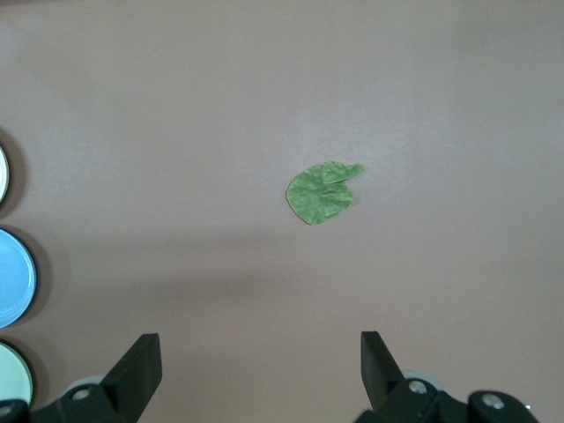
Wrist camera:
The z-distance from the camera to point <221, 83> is 61 centimetres.
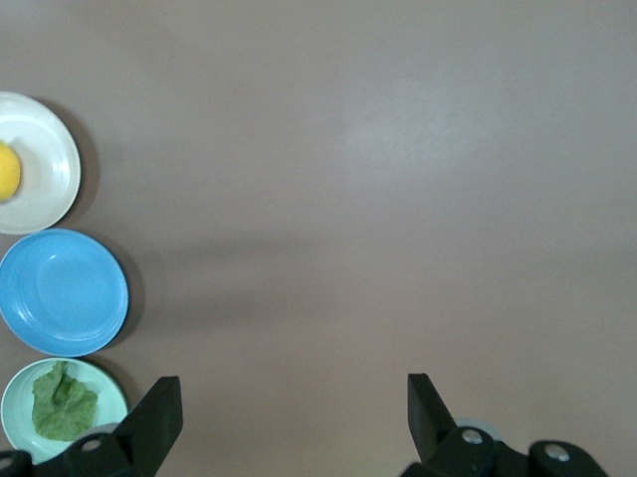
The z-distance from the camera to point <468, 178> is 56 centimetres.
